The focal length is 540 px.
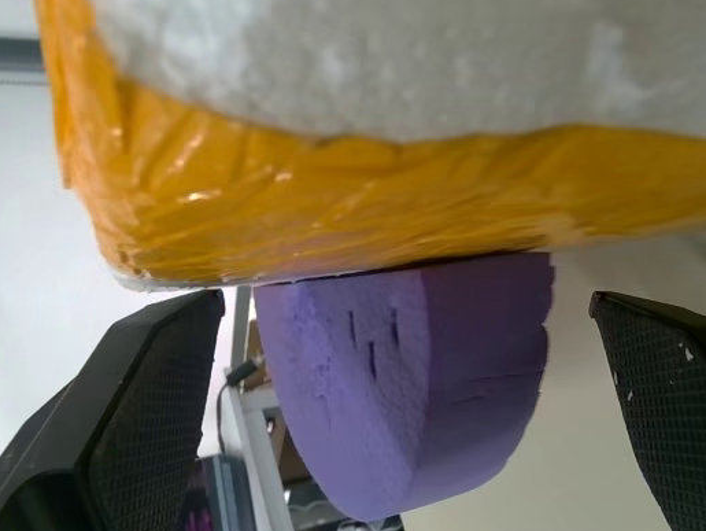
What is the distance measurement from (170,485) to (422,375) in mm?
39

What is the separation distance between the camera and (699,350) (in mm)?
71

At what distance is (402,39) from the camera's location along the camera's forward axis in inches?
2.09

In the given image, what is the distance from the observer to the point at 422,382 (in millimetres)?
84

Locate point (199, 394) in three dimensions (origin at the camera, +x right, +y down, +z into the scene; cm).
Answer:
(-2.4, 2.1, 8.6)

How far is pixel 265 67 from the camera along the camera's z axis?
2.06 inches

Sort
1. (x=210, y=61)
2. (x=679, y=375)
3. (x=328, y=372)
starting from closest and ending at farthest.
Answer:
(x=210, y=61) < (x=679, y=375) < (x=328, y=372)

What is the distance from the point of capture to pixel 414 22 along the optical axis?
51mm

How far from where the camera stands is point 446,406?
3.37 inches

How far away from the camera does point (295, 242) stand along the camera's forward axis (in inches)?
2.63

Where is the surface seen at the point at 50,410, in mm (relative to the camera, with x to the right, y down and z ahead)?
(-35, 17, 63)

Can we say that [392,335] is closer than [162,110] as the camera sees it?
No

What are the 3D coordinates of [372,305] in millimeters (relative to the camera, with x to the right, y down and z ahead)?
(3, 7, 94)

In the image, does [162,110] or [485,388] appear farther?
[485,388]

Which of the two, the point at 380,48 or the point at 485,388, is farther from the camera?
the point at 485,388

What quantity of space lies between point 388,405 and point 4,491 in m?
0.06

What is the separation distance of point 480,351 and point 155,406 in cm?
4.8

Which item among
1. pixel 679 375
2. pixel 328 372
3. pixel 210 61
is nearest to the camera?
pixel 210 61

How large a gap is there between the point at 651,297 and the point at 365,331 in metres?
0.06

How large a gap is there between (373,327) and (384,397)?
0.01 meters

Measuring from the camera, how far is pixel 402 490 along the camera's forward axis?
0.321 feet

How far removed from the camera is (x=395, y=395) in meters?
0.09
